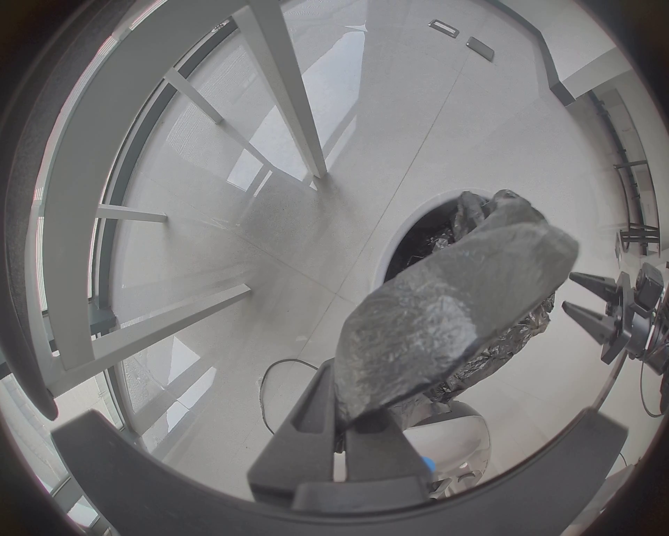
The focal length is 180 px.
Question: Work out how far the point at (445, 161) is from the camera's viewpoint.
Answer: 14.1 in

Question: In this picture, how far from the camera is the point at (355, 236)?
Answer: 15.5 in

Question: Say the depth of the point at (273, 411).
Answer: 18.5 in

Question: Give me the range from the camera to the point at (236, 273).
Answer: 16.6 in

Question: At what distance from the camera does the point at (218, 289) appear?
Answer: 16.9 in

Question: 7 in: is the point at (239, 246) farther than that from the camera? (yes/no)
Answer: Yes

